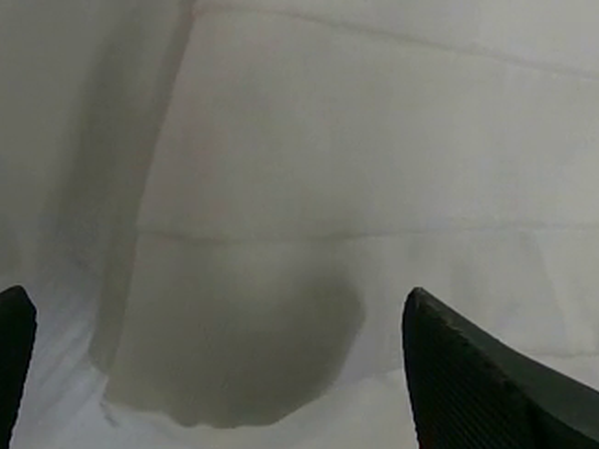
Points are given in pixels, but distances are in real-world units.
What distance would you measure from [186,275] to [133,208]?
22 mm

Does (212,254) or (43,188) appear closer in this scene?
(43,188)

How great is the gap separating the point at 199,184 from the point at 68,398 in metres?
0.061

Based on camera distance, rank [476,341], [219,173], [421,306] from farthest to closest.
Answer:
[219,173]
[421,306]
[476,341]

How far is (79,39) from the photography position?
143 mm

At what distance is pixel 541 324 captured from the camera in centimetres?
22.8

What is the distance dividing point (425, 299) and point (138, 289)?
0.068m

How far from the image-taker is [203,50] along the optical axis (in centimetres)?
15.4

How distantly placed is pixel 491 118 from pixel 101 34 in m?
0.102

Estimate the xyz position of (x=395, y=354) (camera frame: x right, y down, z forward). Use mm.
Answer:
(27, 37, 208)

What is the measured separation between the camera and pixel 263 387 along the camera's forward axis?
193mm

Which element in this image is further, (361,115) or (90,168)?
(361,115)

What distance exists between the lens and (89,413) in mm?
174

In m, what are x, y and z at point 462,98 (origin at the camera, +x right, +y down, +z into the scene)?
(0.041, -0.032, 0.185)

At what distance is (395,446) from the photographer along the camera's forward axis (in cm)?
22.1

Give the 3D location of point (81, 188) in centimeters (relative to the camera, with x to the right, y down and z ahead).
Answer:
(-4.8, -0.8, 15.4)

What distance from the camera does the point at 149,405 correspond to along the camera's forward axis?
7.11 inches

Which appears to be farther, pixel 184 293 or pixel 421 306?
pixel 184 293

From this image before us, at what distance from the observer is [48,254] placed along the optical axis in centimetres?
15.6

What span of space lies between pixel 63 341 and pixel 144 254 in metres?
0.028

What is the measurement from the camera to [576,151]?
0.208m

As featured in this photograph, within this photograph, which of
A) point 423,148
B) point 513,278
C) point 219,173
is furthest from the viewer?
point 513,278

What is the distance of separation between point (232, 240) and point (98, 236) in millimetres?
32
